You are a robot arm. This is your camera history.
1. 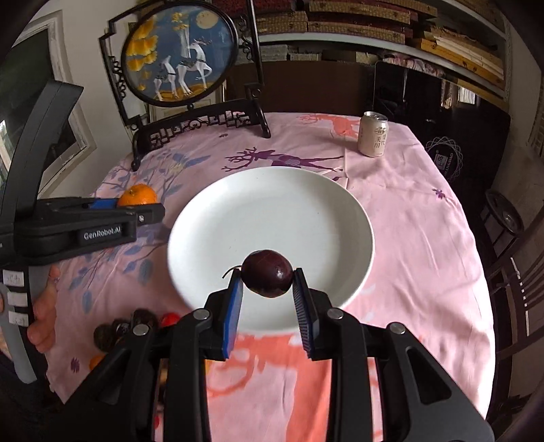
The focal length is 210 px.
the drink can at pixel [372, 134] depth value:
0.37 metres
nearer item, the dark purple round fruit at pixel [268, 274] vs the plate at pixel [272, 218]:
the dark purple round fruit
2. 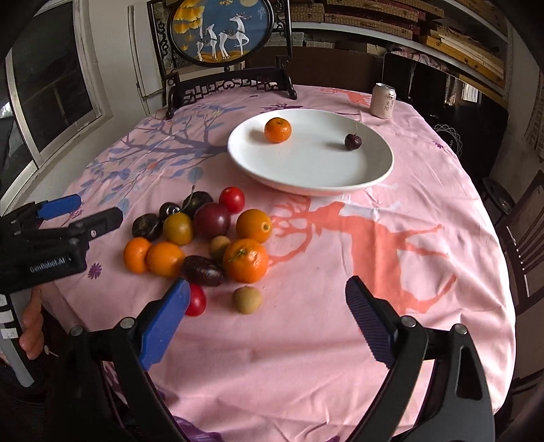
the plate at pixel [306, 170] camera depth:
0.29 metres
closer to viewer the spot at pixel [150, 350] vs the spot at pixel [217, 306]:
the spot at pixel [150, 350]
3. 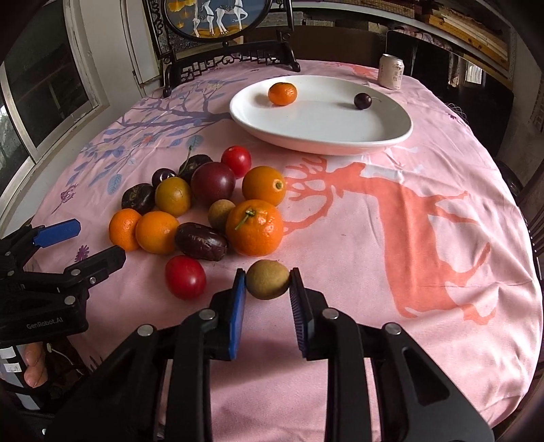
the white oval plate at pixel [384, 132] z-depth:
0.23 metres
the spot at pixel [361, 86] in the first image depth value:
0.85 metres
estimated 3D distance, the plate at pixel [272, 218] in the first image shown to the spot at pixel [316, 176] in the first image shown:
0.09 metres
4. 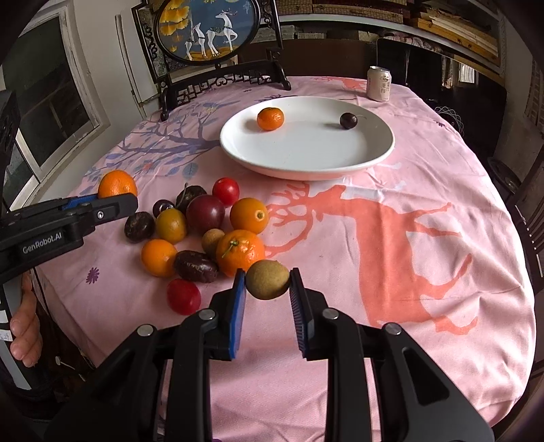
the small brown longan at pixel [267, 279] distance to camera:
0.11 metres
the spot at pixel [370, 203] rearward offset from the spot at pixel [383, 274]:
0.05 metres
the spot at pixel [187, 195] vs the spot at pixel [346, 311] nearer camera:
the spot at pixel [346, 311]
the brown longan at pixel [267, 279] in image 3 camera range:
0.11 metres
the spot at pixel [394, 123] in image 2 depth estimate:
0.41 metres
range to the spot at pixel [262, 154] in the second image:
0.32 metres
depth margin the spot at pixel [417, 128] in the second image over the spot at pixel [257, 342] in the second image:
0.25 metres
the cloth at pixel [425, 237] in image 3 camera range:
0.14 metres
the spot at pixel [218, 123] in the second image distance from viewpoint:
0.43 metres
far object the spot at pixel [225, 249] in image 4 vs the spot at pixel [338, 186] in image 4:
the spot at pixel [338, 186] in image 4
